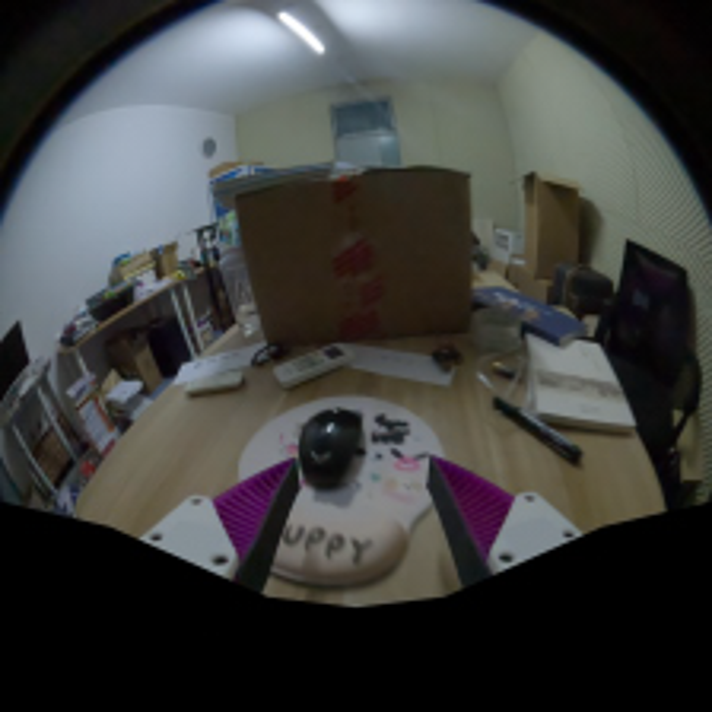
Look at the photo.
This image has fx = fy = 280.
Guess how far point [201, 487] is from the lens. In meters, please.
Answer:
0.26m
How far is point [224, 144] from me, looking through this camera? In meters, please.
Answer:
2.77m
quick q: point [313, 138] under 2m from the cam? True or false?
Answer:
false
